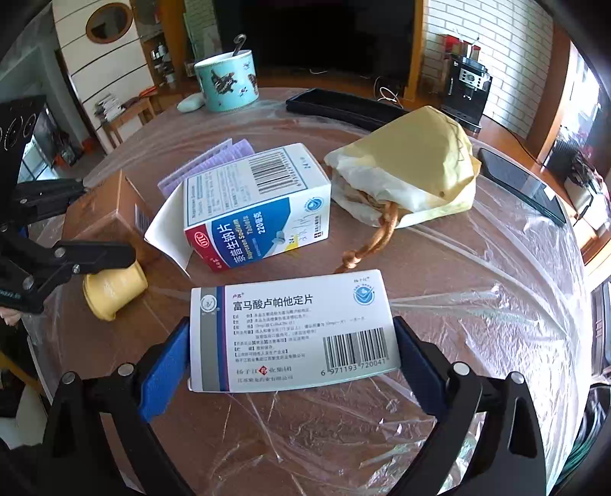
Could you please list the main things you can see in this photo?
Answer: There are two medicine boxes, a crumpled yellow paper bag, a mug with a spoon, a small yellow object, a brown box and a phone on a table, with a robot gripper in front.
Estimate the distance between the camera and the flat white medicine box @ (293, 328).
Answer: 9.8cm
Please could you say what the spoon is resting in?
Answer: The spoon is in the light blue mug.
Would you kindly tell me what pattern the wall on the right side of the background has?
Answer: A white brick pattern
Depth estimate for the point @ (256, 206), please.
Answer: 10.7cm
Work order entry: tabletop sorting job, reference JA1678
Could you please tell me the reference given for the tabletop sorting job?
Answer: The reference for the tabletop sorting job is JA1678.
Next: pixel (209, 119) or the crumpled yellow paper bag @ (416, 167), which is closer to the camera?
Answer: the crumpled yellow paper bag @ (416, 167)
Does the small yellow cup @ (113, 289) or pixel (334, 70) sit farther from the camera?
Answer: pixel (334, 70)
